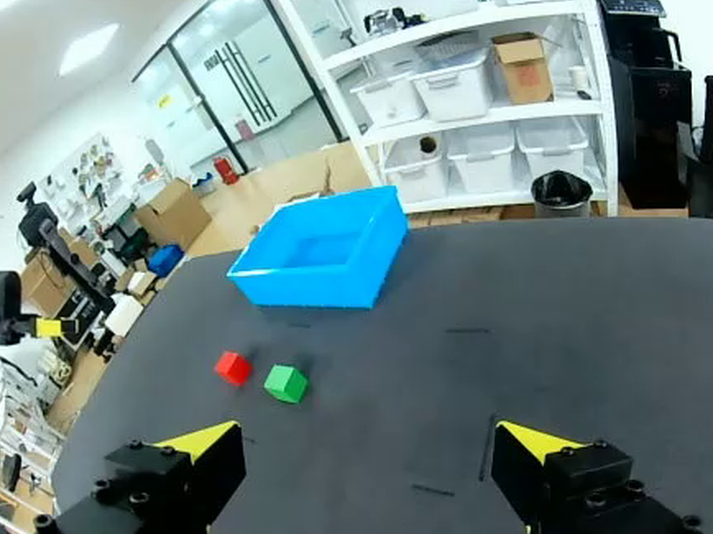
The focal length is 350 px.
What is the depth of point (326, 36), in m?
2.47
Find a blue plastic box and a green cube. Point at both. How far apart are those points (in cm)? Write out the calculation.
Blue plastic box: at (324, 252), depth ~ 54.5 cm
Green cube: at (283, 383), depth ~ 34.8 cm
Gap in the image plane ~ 16.8 cm
Depth gap = 54.5 - 34.8 = 19.7 cm
Total distance = sqrt(gap in the image plane**2 + depth gap**2) = sqrt(16.8**2 + 19.7**2) = 25.9 cm
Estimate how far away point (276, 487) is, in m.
0.30
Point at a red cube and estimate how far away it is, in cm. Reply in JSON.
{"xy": [232, 367], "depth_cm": 40.4}
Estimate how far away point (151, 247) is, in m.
3.37
